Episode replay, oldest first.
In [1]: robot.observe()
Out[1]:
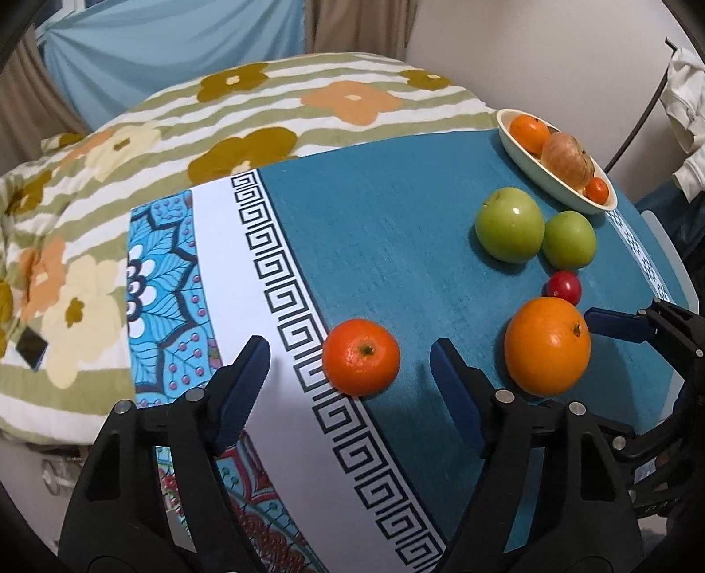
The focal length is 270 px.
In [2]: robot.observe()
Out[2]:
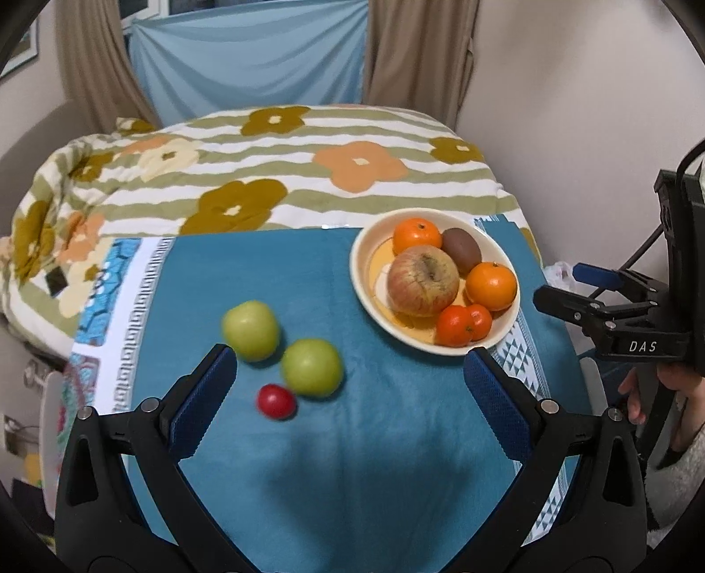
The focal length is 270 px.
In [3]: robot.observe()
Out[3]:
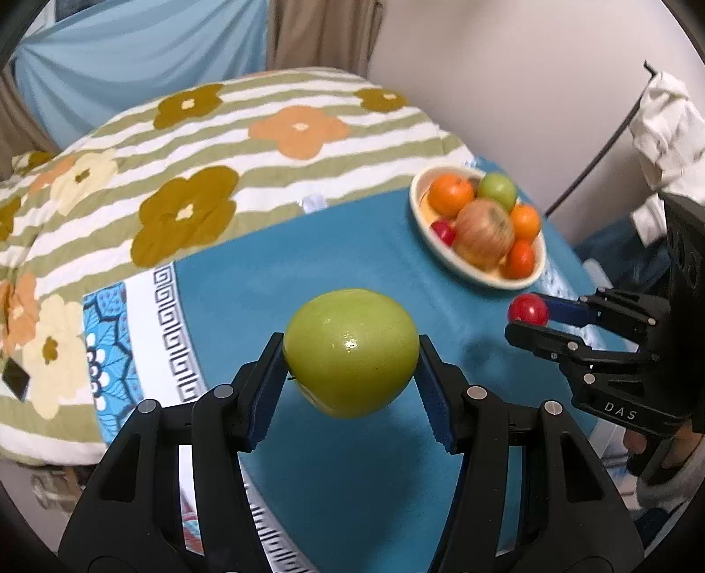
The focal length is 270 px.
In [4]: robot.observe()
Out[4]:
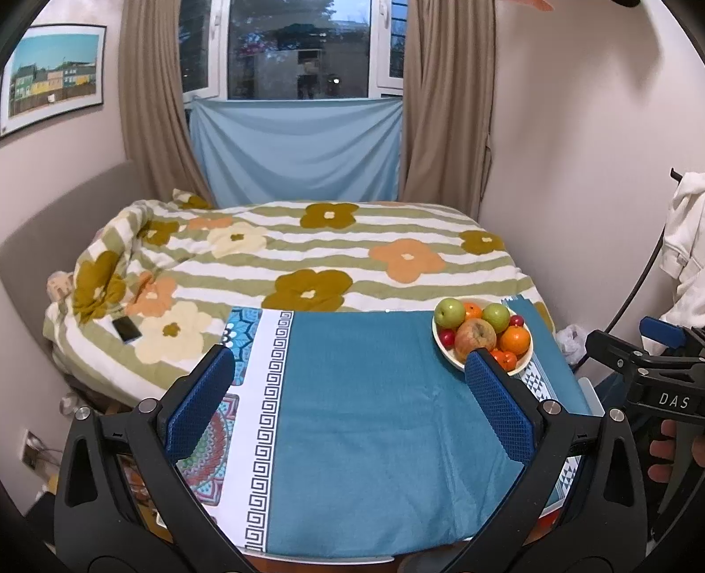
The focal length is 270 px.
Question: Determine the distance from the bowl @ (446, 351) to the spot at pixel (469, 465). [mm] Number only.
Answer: 189

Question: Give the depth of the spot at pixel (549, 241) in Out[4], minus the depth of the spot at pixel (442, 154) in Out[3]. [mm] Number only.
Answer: 250

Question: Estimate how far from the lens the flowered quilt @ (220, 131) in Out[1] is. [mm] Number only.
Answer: 546

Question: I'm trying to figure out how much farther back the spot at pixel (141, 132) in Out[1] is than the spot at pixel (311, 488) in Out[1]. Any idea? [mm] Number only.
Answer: 423

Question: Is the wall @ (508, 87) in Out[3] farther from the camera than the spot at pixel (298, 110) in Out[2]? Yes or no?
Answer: no

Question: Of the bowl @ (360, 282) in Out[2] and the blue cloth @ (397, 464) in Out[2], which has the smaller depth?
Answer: blue cloth

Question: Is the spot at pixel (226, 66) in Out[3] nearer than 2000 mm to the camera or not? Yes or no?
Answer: yes

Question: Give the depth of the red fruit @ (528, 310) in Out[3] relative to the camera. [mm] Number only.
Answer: 153

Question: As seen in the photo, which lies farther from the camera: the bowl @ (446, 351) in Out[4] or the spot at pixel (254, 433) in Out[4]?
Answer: bowl @ (446, 351) in Out[4]

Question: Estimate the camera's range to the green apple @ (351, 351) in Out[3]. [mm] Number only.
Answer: 85

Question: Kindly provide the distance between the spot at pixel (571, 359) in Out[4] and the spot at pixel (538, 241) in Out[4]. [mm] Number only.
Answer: 561

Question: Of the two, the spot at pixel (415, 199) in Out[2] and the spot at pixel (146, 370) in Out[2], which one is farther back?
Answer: spot at pixel (415, 199) in Out[2]

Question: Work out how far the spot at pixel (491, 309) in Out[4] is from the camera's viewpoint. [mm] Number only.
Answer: 432

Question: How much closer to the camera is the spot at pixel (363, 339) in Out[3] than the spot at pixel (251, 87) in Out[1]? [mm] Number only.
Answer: 579

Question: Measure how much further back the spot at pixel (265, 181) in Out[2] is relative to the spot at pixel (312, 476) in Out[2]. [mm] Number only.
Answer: 500

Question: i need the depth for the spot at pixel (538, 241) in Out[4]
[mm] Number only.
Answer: 1032

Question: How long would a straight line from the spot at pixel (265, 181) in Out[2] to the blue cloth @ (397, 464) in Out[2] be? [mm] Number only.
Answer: 722

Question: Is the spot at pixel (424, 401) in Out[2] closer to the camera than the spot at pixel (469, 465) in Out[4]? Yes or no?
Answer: yes

